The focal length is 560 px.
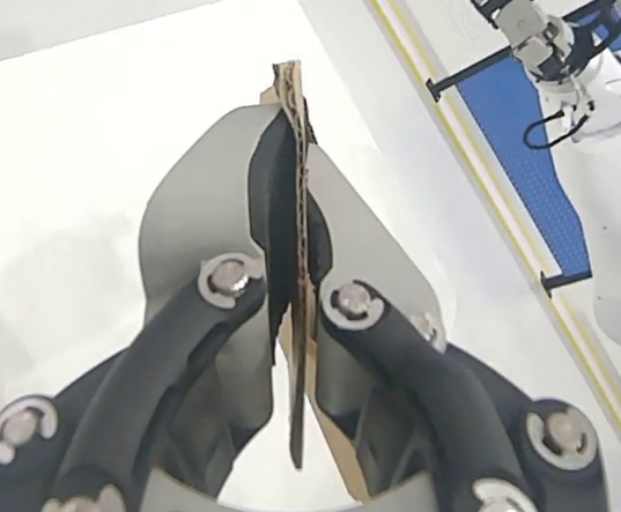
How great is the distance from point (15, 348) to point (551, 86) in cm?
55.1

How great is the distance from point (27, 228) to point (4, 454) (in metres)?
0.327

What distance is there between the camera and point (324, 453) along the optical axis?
0.558m

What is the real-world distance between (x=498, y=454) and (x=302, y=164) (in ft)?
0.223

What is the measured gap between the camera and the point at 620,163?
638 mm

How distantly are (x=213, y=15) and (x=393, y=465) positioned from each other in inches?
24.39

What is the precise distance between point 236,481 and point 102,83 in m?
0.337

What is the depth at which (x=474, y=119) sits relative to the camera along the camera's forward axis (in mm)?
3305

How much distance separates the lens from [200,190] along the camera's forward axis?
106 millimetres

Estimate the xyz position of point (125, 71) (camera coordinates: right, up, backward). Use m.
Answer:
(-0.167, 0.164, -0.473)

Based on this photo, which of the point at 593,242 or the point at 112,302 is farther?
the point at 593,242

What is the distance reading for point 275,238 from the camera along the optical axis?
0.395 ft

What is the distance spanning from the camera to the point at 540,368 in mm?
3110

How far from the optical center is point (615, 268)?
2.334 feet

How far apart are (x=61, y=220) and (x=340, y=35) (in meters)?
2.356

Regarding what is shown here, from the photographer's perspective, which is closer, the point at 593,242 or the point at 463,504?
the point at 463,504

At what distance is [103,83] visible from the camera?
1.465 feet

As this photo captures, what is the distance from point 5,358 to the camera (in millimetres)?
327

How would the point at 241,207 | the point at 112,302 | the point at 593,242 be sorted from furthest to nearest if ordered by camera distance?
1. the point at 593,242
2. the point at 112,302
3. the point at 241,207

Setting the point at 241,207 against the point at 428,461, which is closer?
the point at 428,461

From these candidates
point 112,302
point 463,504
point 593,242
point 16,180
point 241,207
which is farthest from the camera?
point 593,242

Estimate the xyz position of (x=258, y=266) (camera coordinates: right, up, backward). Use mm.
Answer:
(-8, -2, -92)

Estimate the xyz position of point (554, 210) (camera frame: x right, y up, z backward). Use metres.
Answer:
(1.508, 0.275, -3.441)
